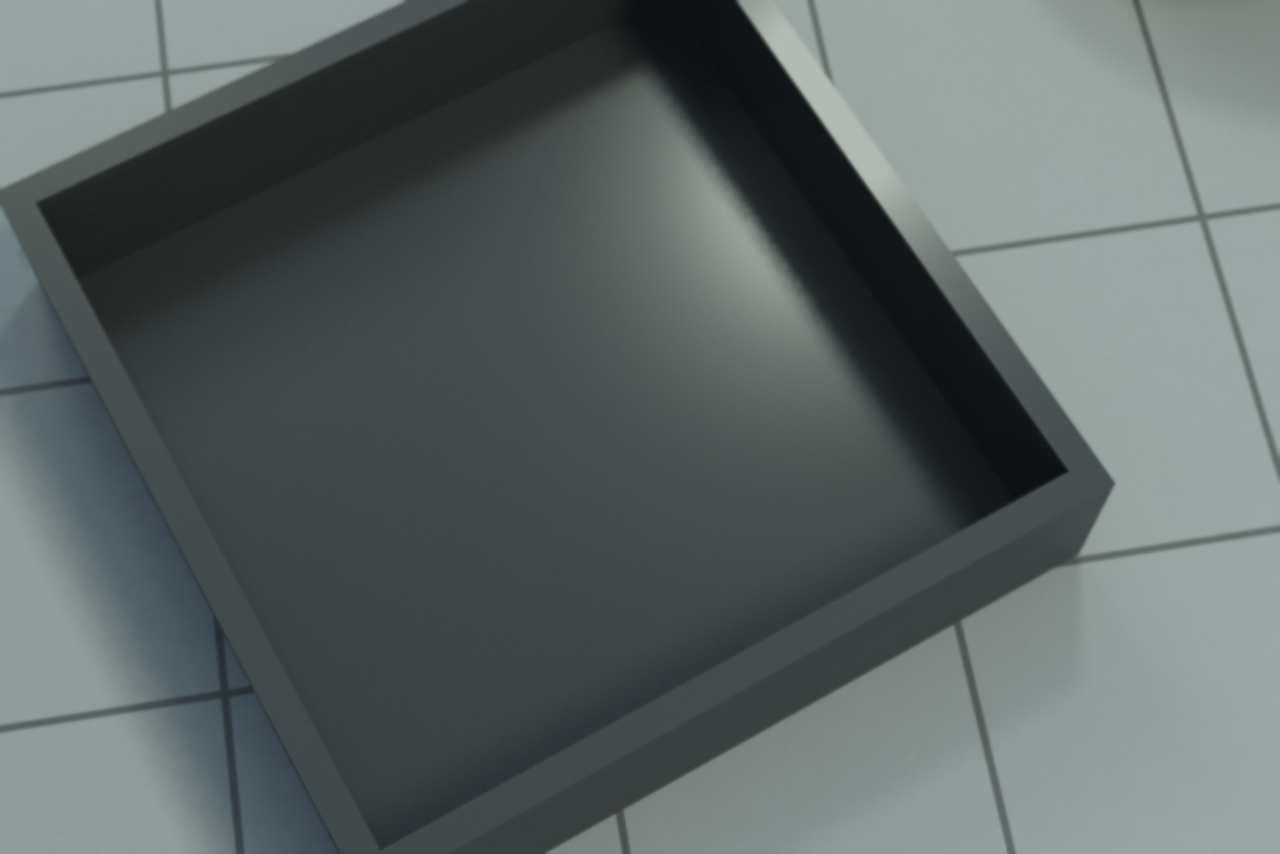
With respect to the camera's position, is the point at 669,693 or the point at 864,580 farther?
the point at 864,580

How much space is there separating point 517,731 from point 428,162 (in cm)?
9.9

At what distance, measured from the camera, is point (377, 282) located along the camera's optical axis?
0.367 m

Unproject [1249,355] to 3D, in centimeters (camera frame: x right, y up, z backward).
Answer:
(9.8, 1.2, -36.6)

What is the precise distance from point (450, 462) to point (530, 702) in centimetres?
4.1

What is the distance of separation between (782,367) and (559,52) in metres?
0.069

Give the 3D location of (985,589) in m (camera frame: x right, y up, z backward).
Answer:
(0.051, -0.024, -0.339)

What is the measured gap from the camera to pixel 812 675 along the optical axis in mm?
327

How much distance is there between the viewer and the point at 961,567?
320 millimetres

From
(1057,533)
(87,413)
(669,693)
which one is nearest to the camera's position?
(669,693)

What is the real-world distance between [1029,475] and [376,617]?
0.101m

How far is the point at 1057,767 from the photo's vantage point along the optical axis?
1.109ft

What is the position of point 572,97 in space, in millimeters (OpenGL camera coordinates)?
(-11, 55, -381)

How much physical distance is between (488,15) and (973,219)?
0.086 metres

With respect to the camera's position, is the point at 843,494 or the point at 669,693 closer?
the point at 669,693

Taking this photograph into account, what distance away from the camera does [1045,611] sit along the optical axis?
348 mm

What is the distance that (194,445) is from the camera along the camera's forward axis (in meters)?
0.355

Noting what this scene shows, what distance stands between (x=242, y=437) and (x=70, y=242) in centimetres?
4.1

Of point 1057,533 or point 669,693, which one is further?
point 1057,533

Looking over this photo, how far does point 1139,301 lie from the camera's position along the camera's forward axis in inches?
14.56

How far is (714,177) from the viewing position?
1.231ft

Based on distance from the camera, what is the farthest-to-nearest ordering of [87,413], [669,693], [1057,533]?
[87,413]
[1057,533]
[669,693]

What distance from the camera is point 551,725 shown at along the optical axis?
33.7 centimetres
